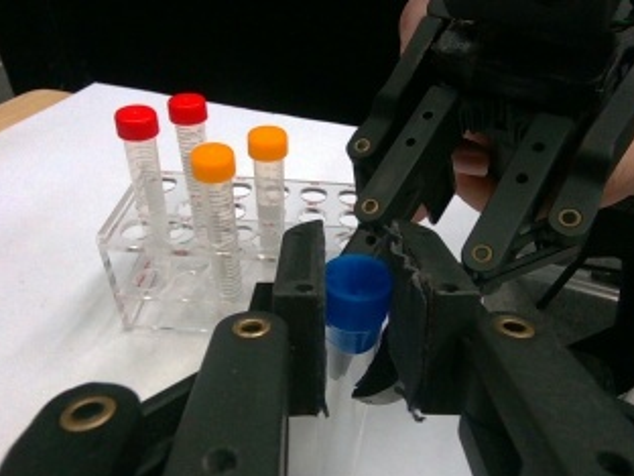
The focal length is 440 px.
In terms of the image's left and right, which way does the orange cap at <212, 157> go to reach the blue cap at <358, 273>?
right
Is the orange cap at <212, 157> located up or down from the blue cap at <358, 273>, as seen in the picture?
up
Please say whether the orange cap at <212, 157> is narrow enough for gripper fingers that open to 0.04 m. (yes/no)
yes
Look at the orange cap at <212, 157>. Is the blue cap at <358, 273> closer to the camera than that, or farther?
closer
